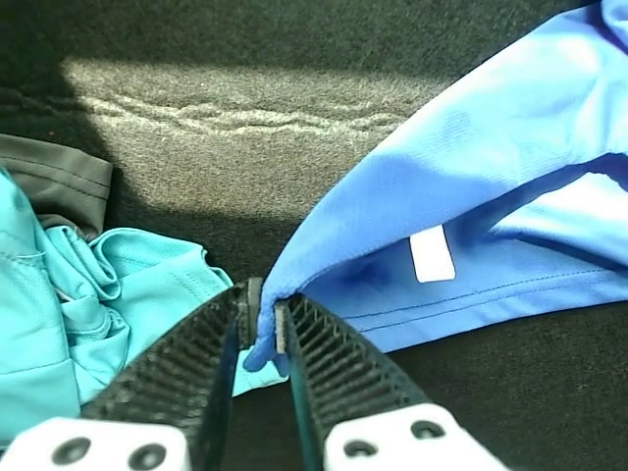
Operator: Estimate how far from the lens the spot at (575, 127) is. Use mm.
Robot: 182 mm
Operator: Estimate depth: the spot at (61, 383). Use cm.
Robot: 20.8 cm
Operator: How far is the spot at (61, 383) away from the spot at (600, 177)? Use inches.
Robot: 10.2 in
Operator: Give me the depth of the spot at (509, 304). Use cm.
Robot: 21.2 cm
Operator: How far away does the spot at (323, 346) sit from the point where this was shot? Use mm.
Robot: 107 mm
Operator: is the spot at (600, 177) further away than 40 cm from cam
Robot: no
